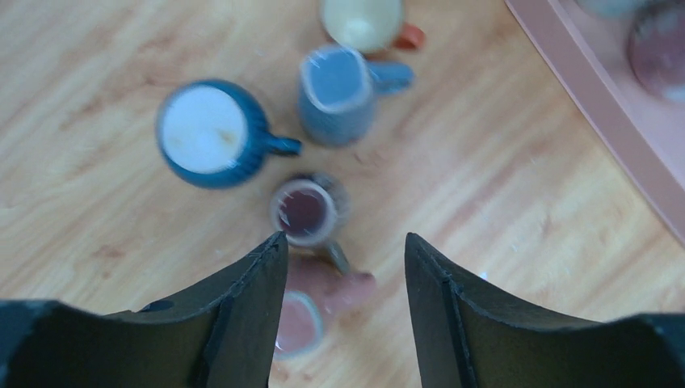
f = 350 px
1. Do you know how wide the blue mug @ (217,141) is? Round it.
My estimate is 8 cm.
2. Estimate depth: the blue mug @ (217,141). Round it.
I'd say 25 cm.
